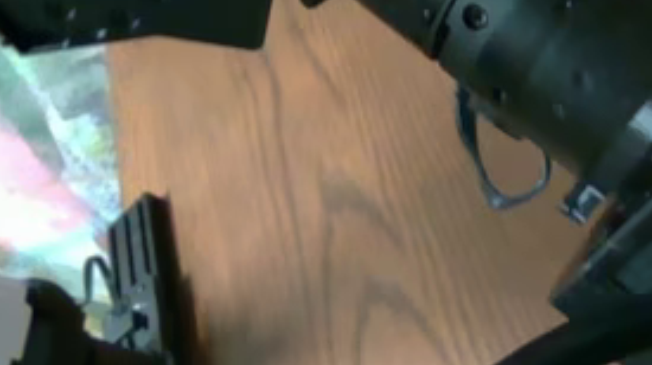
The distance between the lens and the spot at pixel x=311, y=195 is 0.58 m.
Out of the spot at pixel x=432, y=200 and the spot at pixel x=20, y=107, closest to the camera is the spot at pixel x=432, y=200.
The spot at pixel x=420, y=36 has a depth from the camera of 0.17 m.
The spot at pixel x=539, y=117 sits 0.16 m from the camera.
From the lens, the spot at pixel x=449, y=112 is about 0.52 m away.
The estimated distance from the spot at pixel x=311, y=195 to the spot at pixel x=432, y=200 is 0.12 m.
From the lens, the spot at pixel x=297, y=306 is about 0.54 m away.
